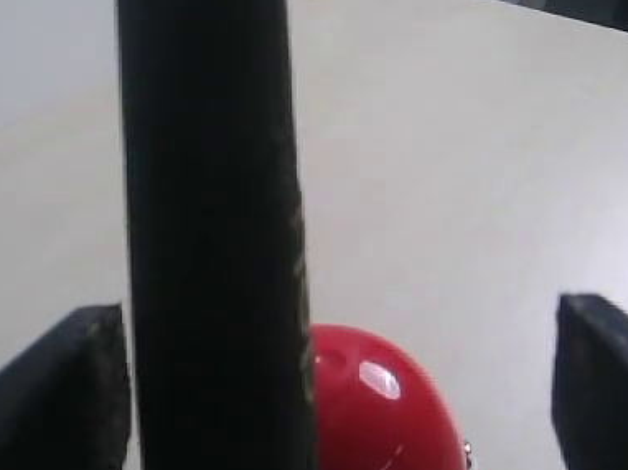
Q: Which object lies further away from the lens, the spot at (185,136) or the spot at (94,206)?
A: spot at (94,206)
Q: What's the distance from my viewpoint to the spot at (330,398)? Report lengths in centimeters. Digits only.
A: 25.2
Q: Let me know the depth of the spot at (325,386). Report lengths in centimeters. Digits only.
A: 25.4
